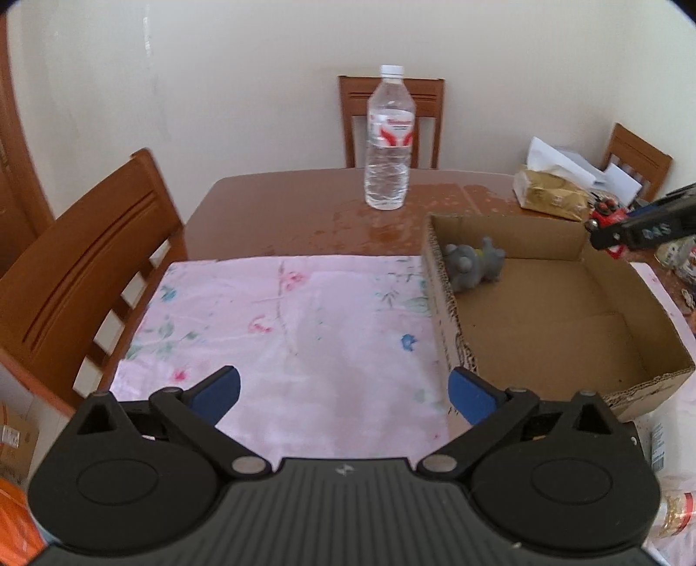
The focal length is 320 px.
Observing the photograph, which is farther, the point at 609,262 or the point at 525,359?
the point at 609,262

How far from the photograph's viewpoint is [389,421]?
238 millimetres

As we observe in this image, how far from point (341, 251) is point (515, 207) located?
1.085 ft

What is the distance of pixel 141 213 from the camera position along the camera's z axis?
0.417 metres

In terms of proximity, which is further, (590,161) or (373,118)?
(590,161)

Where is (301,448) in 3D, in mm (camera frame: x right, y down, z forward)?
(-32, 117, 221)

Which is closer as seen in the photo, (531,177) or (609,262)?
(609,262)

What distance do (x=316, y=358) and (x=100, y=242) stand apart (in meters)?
0.345

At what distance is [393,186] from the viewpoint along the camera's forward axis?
1.488ft

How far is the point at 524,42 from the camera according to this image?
0.830m

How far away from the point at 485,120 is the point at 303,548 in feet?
4.573

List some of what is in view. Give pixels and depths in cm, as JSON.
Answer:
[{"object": "grey toy animal", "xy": [473, 263], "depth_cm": 30.5}, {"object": "pink cloth", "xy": [296, 330], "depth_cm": 30.6}, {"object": "cardboard box", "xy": [440, 304], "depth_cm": 26.9}]

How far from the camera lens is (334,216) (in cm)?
46.9

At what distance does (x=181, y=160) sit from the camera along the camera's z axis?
1.162 meters

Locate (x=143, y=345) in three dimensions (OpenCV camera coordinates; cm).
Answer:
(-21.0, 5.6, 29.0)

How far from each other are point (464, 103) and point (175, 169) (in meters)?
1.215

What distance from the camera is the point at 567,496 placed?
41 mm

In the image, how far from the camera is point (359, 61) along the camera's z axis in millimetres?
942
